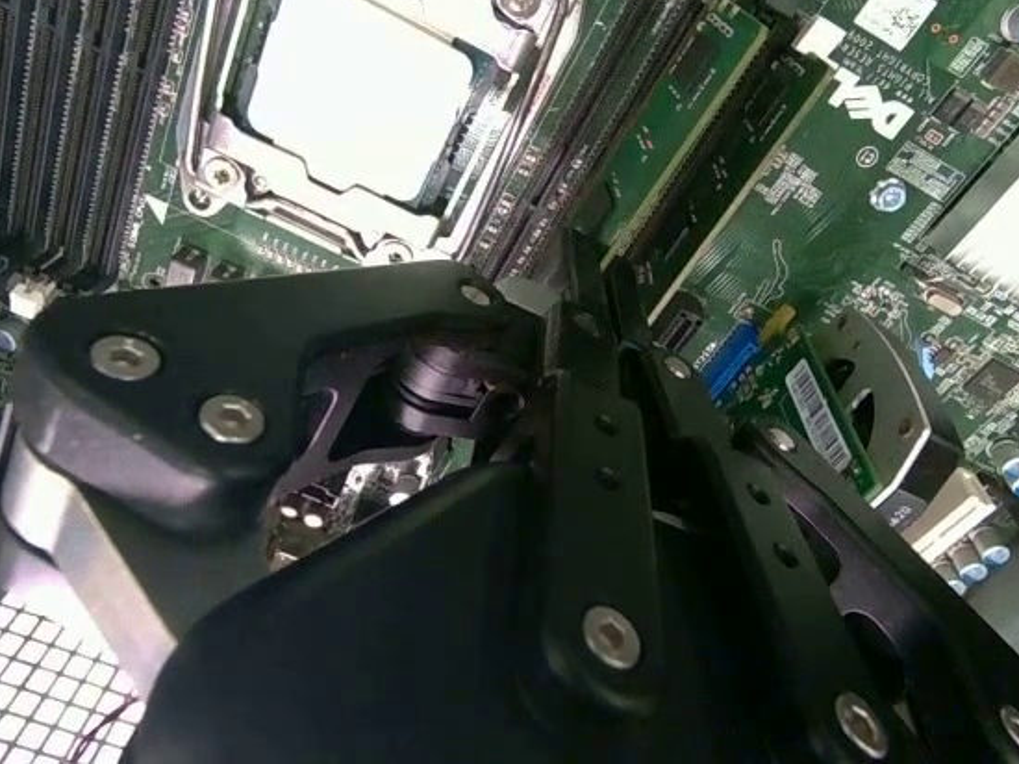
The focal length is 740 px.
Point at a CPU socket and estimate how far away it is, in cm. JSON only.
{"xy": [382, 50], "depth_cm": 15.9}
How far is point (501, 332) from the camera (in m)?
0.116
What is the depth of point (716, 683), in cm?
7.0
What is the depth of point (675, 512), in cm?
9.9
